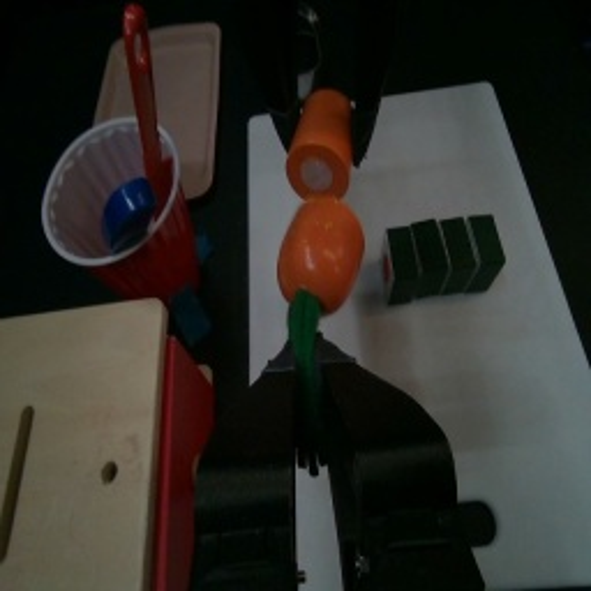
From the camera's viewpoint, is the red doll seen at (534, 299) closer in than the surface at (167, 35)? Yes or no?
The camera can't see the red doll from here.
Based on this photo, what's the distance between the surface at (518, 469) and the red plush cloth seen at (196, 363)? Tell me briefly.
This photo doesn't show any red plush cloth.
What's the distance from my viewpoint to the surface at (162, 319)? Tell me briefly.
The surface at (162, 319) sits about 21.6 centimeters away.
Depth order question: does the surface at (499, 331) come after the surface at (54, 153) going away from the camera? Yes or no?
no
From this vantage point, how far off is the white cutting board seen at (497, 162)? Tell me briefly.
It's about 35.4 centimeters away.
